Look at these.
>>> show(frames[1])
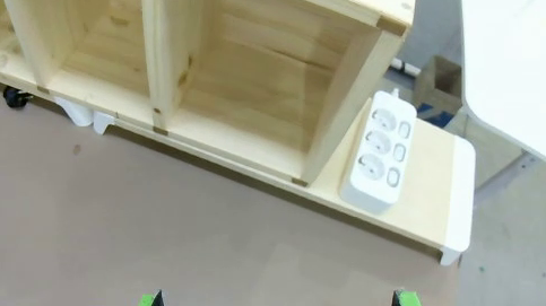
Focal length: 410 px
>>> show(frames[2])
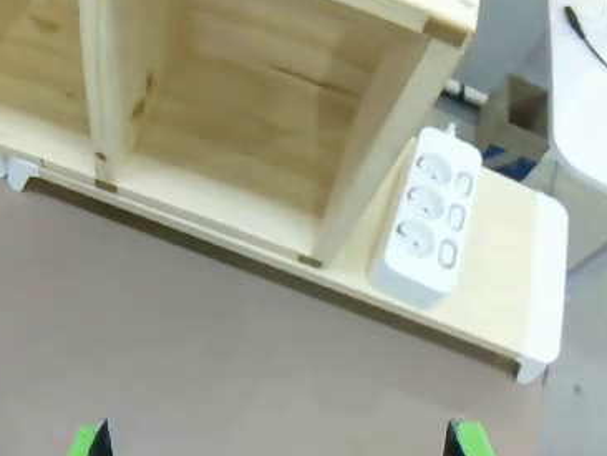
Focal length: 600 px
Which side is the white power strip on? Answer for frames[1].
right
